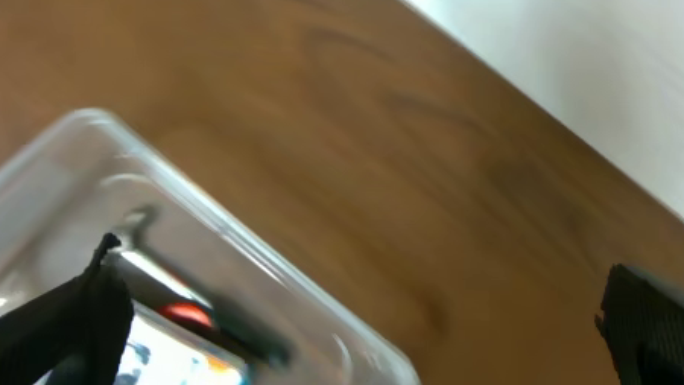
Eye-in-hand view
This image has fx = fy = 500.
Laterally, the container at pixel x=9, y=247 lies away from the gripper tips by 0.294 metres left.
The range from the camera to the container is 0.406 metres.
